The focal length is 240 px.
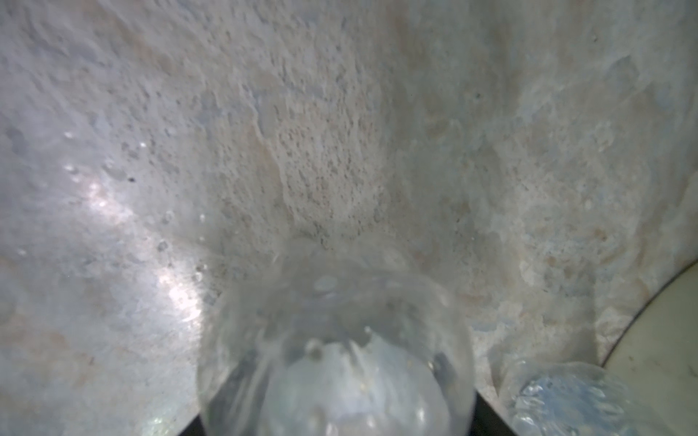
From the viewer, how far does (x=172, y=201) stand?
7.4 cm

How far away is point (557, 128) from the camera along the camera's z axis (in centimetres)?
10.6

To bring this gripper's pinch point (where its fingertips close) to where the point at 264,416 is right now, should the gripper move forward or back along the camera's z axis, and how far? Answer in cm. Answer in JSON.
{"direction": "back", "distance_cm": 2.0}

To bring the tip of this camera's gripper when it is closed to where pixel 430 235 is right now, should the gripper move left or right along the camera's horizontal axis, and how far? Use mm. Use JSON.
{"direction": "right", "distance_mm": 37}

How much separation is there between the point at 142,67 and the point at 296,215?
55 millimetres

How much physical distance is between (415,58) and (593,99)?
88 millimetres

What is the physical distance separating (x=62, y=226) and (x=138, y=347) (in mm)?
42

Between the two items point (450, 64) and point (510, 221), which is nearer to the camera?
point (450, 64)

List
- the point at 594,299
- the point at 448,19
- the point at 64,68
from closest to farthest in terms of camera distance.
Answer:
the point at 64,68 < the point at 448,19 < the point at 594,299

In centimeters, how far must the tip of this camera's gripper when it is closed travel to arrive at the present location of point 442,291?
5.4

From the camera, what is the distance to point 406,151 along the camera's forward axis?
0.296 feet

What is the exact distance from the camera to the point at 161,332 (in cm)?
8.3

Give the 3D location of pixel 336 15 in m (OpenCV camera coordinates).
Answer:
(-0.002, -0.059, 0.074)

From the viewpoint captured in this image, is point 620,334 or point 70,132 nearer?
point 70,132

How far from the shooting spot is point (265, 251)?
3.37 inches

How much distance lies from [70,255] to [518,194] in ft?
0.54

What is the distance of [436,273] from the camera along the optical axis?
0.11 metres

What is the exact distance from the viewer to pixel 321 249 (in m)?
0.09

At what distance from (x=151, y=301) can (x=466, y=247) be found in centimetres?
12.2

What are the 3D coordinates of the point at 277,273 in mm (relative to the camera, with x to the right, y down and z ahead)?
(-24, 16, 88)

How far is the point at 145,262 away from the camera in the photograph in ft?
0.25

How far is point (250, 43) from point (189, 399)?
116 mm

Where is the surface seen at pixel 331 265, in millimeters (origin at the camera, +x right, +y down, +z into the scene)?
(-5, 14, 92)

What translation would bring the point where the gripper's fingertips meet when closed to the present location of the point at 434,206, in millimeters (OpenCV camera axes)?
(38, -58, 5)

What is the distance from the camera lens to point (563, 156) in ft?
0.36

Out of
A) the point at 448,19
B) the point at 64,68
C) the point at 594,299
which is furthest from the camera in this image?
the point at 594,299

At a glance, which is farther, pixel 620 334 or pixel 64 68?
pixel 620 334
